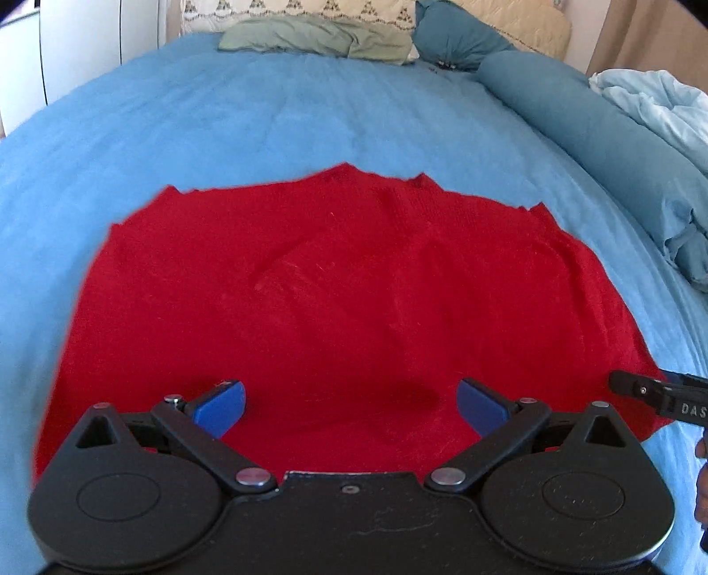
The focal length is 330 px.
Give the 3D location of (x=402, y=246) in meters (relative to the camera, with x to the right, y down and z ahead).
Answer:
(0.038, -0.048, 0.243)

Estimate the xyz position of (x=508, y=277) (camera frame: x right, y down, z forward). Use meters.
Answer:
(0.126, -0.026, 0.243)

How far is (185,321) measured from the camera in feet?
0.564

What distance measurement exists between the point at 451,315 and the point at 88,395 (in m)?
0.223

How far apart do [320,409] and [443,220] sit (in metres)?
0.200

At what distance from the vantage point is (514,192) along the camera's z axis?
1.177ft

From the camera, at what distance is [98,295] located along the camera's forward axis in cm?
16.4

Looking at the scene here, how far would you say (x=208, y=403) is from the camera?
106 millimetres

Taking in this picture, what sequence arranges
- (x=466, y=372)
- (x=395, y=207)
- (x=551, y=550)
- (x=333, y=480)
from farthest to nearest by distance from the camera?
(x=395, y=207), (x=466, y=372), (x=333, y=480), (x=551, y=550)

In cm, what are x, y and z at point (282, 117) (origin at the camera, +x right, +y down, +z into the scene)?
(-9.4, -26.2, 38.9)

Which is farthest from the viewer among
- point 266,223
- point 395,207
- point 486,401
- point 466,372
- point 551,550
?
point 395,207

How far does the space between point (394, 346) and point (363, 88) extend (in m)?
0.600

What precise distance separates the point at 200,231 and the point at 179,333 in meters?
0.088

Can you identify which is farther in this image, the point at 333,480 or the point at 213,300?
the point at 213,300

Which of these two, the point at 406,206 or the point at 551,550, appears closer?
the point at 551,550

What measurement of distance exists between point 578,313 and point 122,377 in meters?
0.330

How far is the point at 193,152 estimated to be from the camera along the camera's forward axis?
298 mm

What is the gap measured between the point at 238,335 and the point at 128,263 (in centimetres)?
10.1

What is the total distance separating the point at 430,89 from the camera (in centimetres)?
65.3

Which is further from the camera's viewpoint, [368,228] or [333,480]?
[368,228]

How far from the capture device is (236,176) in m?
0.277

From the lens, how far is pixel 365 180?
0.969ft

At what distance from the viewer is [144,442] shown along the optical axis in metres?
0.083
